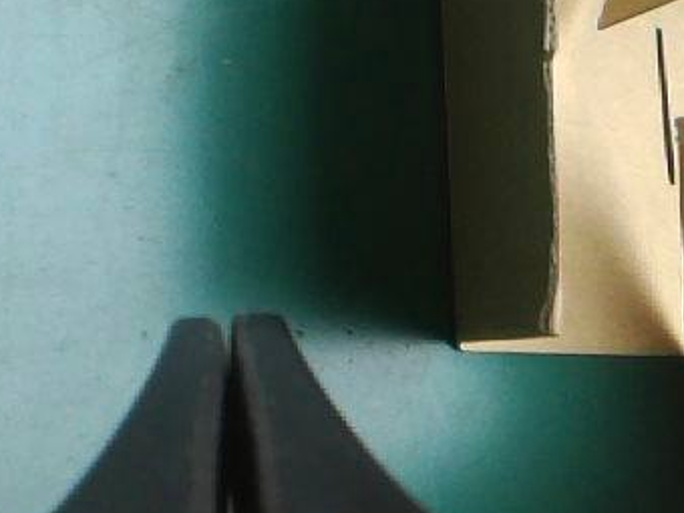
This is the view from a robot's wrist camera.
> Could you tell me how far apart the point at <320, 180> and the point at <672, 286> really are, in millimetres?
150
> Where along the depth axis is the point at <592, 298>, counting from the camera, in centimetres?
35.5
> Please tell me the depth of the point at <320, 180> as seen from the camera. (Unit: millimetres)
302
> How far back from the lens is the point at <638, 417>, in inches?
14.4
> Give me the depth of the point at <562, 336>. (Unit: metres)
0.346
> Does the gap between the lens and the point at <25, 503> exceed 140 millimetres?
yes
